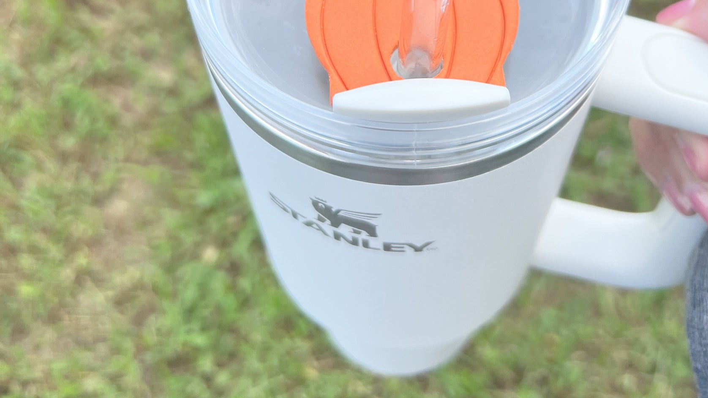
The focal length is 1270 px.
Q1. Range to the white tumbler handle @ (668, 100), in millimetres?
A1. The depth is 298 mm.

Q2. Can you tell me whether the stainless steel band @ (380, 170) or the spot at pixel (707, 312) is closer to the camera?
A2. Going with the stainless steel band @ (380, 170).

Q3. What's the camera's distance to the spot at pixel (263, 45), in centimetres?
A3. Around 29.8 cm.

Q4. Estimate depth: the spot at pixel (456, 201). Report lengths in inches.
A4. 11.4 in or so.

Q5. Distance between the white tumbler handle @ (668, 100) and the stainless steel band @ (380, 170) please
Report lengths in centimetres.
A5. approx 7.1 cm

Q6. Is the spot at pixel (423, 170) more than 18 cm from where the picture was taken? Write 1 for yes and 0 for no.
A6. 1

